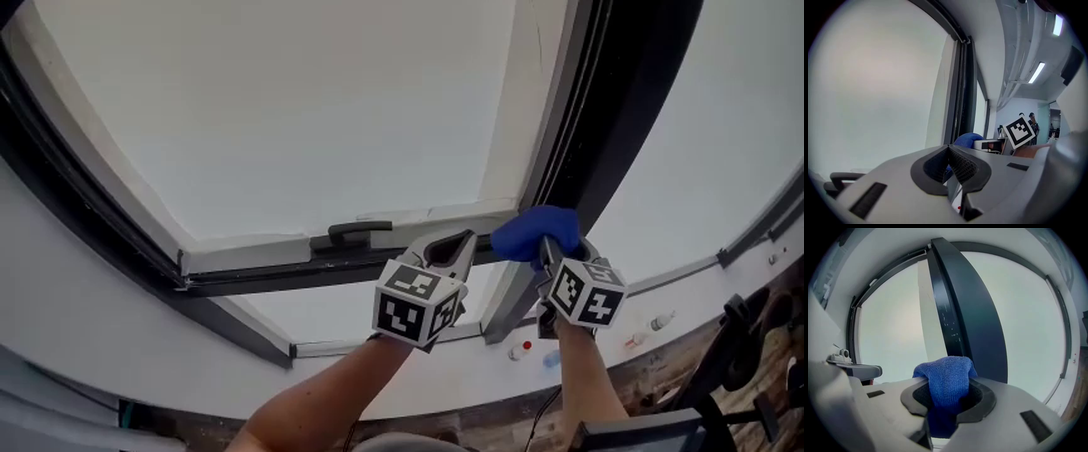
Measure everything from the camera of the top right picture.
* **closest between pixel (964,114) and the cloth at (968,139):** cloth at (968,139)
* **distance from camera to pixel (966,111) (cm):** 26.5
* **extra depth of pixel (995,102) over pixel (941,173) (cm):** 179.1
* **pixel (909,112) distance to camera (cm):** 16.5
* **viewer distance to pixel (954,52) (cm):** 29.2
